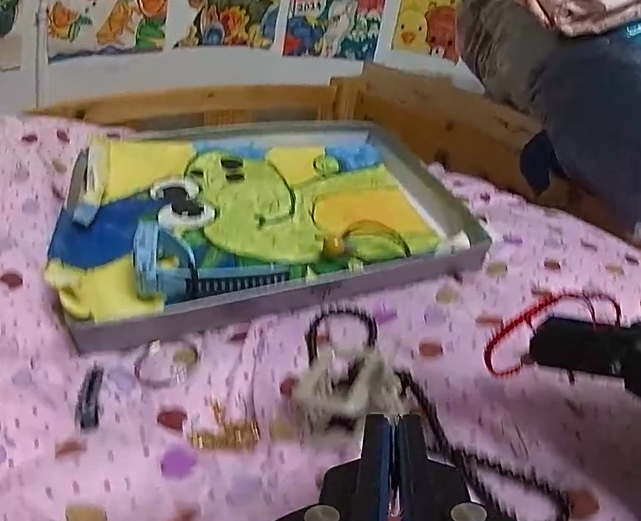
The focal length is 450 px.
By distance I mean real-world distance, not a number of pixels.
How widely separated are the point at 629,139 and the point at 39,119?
2.254ft

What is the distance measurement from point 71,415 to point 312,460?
0.146 meters

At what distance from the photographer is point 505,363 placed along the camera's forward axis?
251mm

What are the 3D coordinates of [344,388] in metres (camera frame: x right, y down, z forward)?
(0.012, 0.064, 0.220)

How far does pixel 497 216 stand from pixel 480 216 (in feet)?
0.070

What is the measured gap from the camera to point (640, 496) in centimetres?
14.4

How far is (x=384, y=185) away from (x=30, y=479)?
1.413 feet

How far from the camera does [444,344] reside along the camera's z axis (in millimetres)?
274

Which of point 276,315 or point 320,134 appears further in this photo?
point 320,134

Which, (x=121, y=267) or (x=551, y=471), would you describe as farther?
(x=121, y=267)

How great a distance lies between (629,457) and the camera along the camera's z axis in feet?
0.549

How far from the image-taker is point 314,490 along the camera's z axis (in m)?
0.165

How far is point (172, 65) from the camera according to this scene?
890mm

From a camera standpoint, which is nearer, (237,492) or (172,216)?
(237,492)

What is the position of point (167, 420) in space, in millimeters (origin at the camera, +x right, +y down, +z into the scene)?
(-89, 87, 233)

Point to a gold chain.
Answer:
[226, 432]

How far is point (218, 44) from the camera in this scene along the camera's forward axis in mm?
914

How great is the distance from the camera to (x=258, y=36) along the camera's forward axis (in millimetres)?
945
